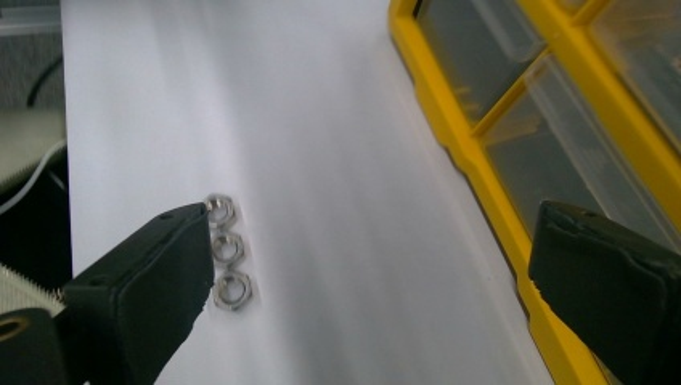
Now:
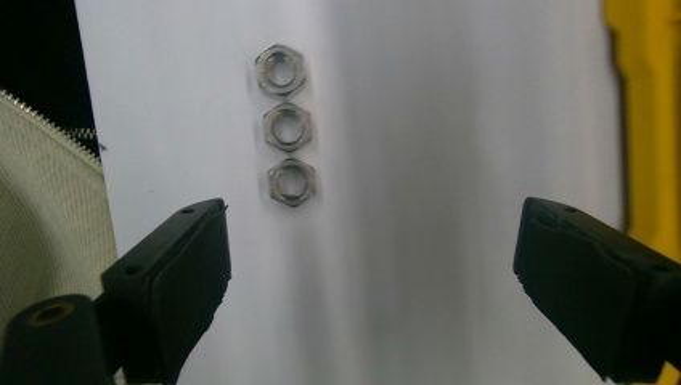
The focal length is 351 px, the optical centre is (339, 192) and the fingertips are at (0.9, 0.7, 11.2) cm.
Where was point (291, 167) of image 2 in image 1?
[230, 278]
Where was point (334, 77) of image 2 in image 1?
[259, 210]
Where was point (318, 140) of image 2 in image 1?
[252, 256]
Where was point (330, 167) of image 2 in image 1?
[263, 274]
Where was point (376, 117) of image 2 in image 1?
[295, 232]
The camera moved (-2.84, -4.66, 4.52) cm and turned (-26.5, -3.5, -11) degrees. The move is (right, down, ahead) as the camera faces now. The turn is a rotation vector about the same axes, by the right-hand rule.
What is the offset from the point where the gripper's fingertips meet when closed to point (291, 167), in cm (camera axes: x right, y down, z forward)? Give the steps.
Same point in image 1: (230, 278)
Lens distortion: small
With the camera's turn undone = (230, 278) rotated by (26.5, 3.5, 11) degrees = (254, 93)
Disparity in y = 93 - 167 = -74 px
Pixels from centre = 93 - 192 = -99 px
Depth = (focal length * move down - pixels from centre * move ahead) / disparity = (351 * (-4.66) - (-99) * 4.52) / (-74) = (-1635.66 - (-447.48)) / (-74) = -1188.18 / (-74) = 16.1 cm
Right of the camera = (x - centre x) * depth / focal length = (291 - 339) * 16.1 / 351 = -2.2 cm
Down from the camera = (y - centre y) * depth / focal length = (167 - 192) * 16.1 / 351 = -1.1 cm
Offset = (right, down, depth) - fingertips = (-2.2, -1.1, 16.1) - (0.9, 0.7, 11.2) = (-3.1, -1.8, 4.9) cm
Between the fingers? no
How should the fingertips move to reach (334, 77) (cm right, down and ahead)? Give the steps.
Same point in image 1: (259, 210)
Lens distortion: small
With the camera's turn undone = (259, 210) rotated by (26.5, 3.5, 11) degrees = (289, 25)
Disparity in y = 25 - 77 = -52 px
Pixels from centre = 25 - 192 = -167 px
Depth = (focal length * move down - pixels from centre * move ahead) / disparity = (351 * (-4.66) - (-167) * 4.52) / (-52) = (-1635.66 - (-754.84)) / (-52) = -880.82 / (-52) = 16.9 cm
Right of the camera = (x - centre x) * depth / focal length = (334 - 339) * 16.9 / 351 = -0.2 cm
Down from the camera = (y - centre y) * depth / focal length = (77 - 192) * 16.9 / 351 = -5.5 cm
Offset = (right, down, depth) - fingertips = (-0.2, -5.5, 16.9) - (0.9, 0.7, 11.2) = (-1.1, -6.2, 5.7) cm
Between the fingers? no
